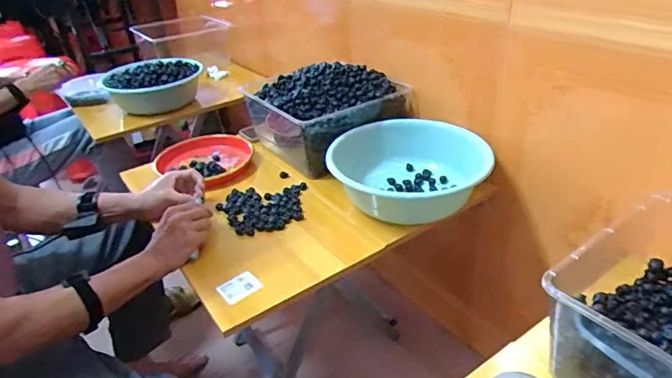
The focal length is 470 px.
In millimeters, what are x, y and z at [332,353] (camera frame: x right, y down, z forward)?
(-10, 406, 1161)

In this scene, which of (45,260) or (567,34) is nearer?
(567,34)

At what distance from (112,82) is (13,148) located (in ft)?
1.281

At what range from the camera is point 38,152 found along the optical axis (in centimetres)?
151.4

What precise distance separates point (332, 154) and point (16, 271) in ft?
2.363

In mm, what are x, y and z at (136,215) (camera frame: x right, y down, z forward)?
(-383, 50, 902)

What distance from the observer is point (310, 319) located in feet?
3.697

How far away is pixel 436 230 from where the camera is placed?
44.30 inches

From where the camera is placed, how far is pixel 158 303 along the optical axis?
1.365 m

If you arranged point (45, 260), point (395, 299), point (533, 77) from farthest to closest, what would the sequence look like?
point (395, 299), point (45, 260), point (533, 77)

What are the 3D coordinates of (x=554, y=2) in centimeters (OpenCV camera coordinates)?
(33.7, -28.7, 72.5)

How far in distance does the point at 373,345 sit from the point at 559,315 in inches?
27.70

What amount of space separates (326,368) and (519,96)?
764mm

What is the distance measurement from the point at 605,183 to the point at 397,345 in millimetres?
654

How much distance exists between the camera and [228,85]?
1851mm

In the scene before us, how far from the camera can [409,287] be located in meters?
1.167

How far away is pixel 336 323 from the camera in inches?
45.67

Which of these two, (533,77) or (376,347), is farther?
(376,347)

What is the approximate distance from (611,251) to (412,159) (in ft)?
1.349

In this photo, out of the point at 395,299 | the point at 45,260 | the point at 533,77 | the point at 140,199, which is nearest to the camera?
the point at 533,77

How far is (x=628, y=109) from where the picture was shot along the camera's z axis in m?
0.688

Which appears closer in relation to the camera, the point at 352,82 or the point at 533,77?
the point at 533,77

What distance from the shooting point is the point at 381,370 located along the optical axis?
1181 millimetres
